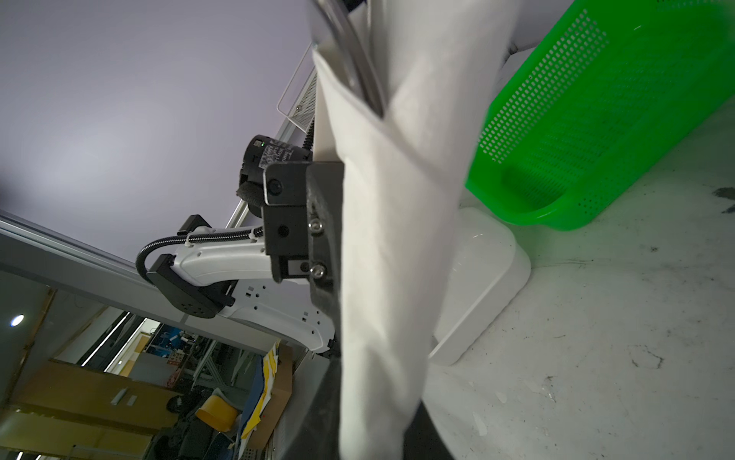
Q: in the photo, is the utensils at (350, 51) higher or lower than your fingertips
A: higher
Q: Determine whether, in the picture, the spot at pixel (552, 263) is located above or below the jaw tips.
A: above
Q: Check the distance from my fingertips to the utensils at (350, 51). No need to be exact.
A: roughly 0.09 meters
